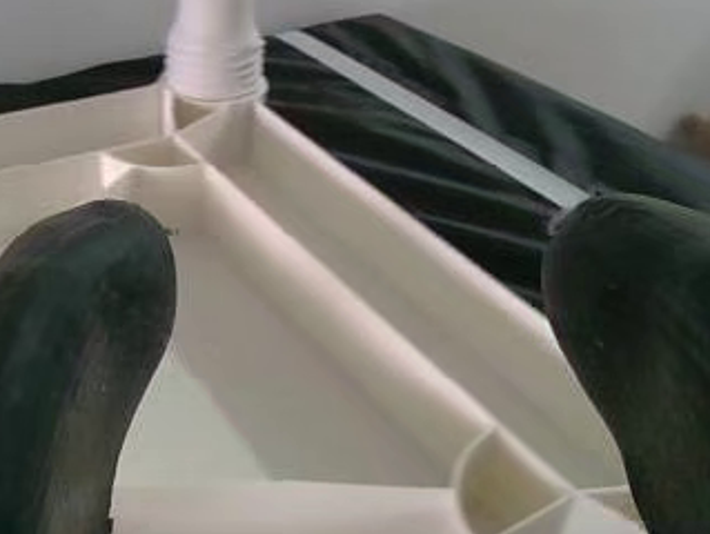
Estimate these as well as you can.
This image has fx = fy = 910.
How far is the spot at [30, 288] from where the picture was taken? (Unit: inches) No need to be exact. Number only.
3
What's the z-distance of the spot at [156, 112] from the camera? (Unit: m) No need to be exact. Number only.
0.40
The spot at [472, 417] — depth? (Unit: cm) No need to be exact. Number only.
27
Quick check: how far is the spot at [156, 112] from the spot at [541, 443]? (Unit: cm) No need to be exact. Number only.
23
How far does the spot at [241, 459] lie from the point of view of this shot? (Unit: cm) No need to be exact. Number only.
26
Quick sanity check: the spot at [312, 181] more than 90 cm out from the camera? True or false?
False.
